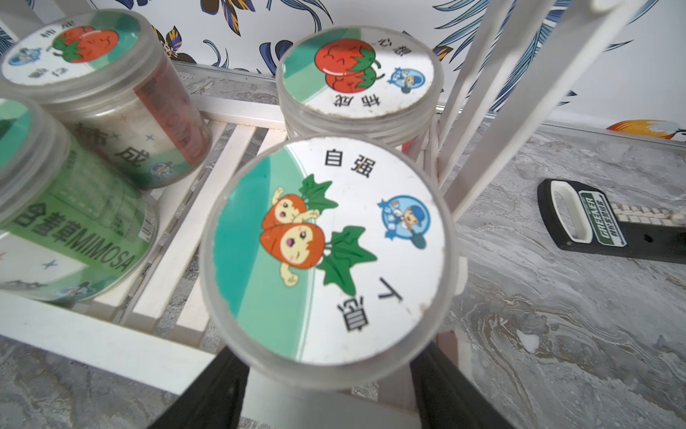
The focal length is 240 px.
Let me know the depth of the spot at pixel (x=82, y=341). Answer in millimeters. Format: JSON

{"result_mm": 134}

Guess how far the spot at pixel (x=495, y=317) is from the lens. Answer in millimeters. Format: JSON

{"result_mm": 266}

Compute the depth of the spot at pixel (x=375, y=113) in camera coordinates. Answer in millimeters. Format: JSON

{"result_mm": 108}

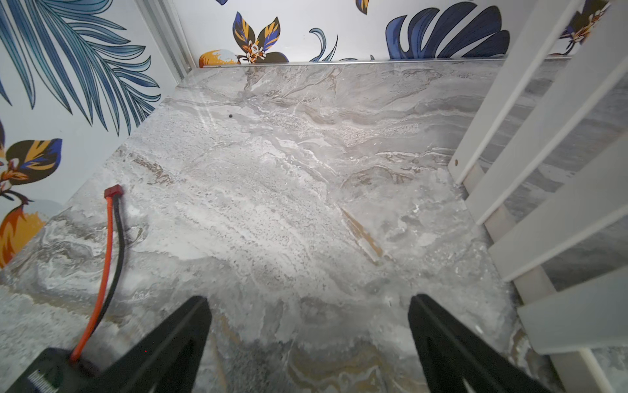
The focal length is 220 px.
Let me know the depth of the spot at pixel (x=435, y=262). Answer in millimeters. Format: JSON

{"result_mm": 155}

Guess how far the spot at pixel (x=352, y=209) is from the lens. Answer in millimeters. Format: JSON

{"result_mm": 187}

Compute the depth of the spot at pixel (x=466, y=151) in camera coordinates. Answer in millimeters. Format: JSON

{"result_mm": 181}

